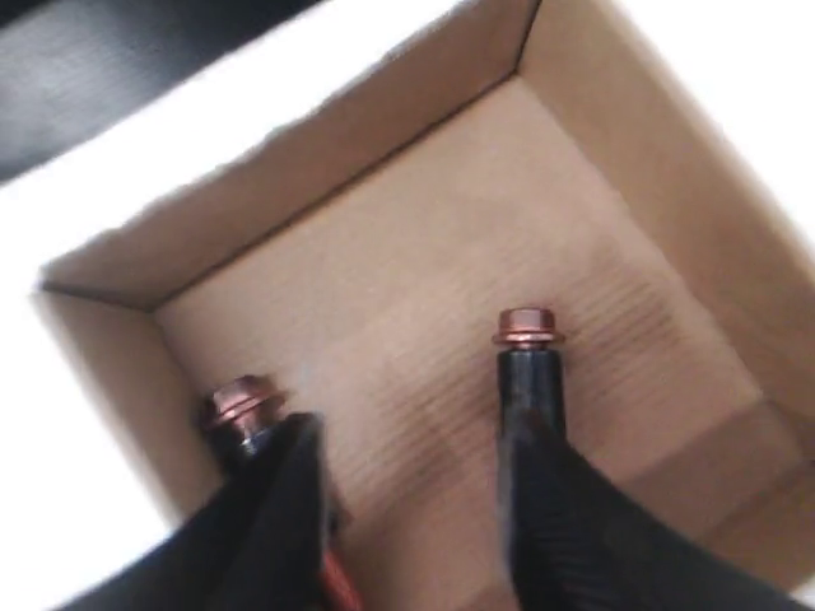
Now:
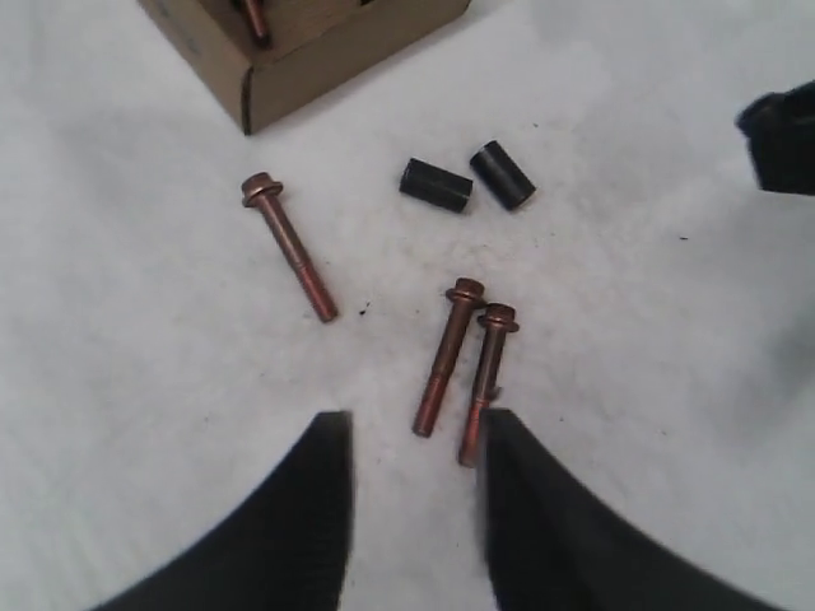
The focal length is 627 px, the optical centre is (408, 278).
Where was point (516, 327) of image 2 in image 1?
out of view
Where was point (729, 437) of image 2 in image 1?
out of view
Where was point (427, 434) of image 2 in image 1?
out of view
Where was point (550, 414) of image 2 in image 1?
out of view
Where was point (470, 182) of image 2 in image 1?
out of view
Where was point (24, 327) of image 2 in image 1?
out of view
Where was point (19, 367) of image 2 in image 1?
out of view
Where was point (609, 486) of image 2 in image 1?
out of view
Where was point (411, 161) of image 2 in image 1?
out of view
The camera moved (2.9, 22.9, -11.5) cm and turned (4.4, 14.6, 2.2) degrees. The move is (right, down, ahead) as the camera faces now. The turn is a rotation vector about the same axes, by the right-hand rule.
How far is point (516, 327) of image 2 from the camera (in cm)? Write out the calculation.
Same point in image 1: out of view, so can't triangulate
Estimated depth ≈ 29.6 cm
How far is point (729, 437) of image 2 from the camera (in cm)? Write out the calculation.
Same point in image 1: out of view, so can't triangulate
Estimated depth ≈ 31.8 cm
